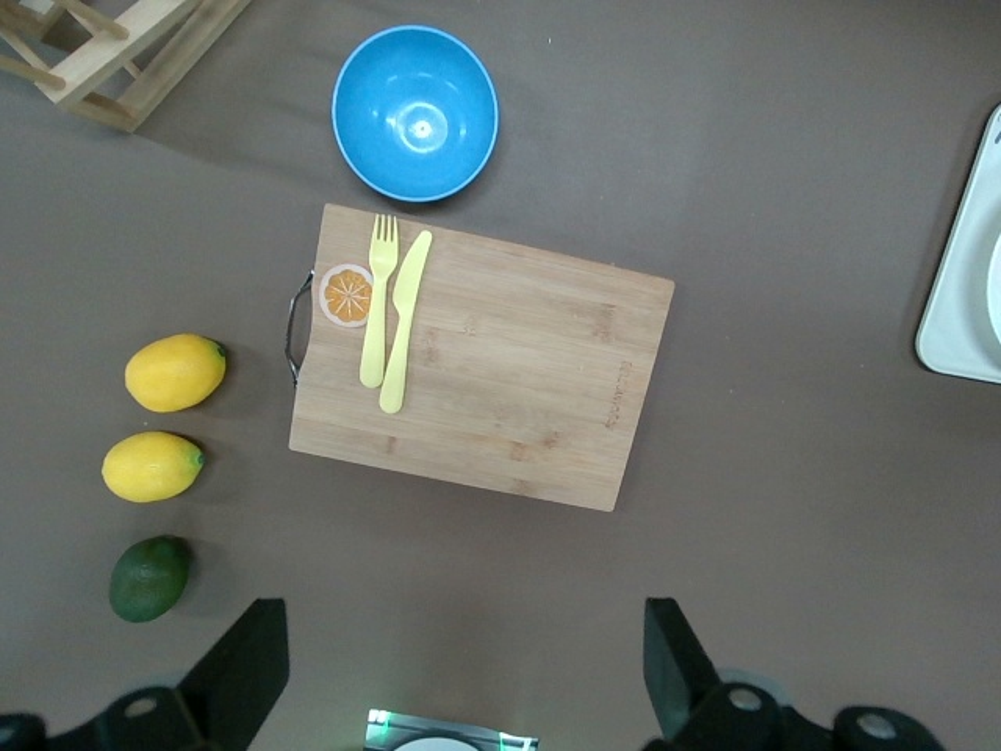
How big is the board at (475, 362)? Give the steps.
True size ~ 32.5 cm
Endpoints: (310, 326), (644, 400)
Apparent size = sqrt((644 - 310)**2 + (400 - 326)**2) = 342 px
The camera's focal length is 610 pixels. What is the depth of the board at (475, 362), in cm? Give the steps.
Depth = focal length * true size / apparent size = 610 * 32.5 / 342 = 58.0 cm
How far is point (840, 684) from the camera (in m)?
0.682
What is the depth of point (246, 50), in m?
0.522
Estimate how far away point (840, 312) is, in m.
0.592
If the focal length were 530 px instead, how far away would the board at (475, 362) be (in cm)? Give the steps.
Depth = focal length * true size / apparent size = 530 * 32.5 / 342 = 50.4 cm
